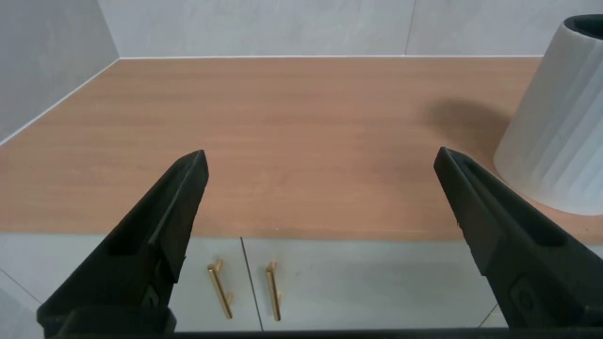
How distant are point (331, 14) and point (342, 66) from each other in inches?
5.16

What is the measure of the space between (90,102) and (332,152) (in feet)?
1.74

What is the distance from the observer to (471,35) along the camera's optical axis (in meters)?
0.81

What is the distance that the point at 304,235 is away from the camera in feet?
1.21

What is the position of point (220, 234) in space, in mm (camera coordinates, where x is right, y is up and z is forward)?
(-96, -75, 367)

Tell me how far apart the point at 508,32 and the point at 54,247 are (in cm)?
107.8

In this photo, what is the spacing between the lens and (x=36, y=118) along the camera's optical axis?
0.59 metres

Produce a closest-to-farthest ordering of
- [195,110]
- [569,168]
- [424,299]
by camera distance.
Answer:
[569,168]
[424,299]
[195,110]

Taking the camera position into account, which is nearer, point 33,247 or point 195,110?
point 33,247

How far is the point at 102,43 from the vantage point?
30.82 inches

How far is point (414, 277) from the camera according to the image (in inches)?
18.00

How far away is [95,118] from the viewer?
585 millimetres

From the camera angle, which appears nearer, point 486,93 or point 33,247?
point 33,247

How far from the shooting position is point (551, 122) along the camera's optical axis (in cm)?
35.7

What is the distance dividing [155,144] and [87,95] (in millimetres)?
301

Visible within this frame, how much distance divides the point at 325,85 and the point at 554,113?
44.6 cm

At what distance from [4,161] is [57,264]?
0.657 feet

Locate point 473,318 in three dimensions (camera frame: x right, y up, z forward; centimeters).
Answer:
(32.5, -27.6, 56.7)

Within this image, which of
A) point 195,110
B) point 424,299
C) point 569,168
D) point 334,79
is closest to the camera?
point 569,168

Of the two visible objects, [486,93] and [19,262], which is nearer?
[19,262]

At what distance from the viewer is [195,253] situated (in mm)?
411

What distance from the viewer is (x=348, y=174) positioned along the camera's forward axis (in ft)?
1.46

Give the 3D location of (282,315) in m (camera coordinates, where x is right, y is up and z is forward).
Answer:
(-0.034, -0.264, 0.557)
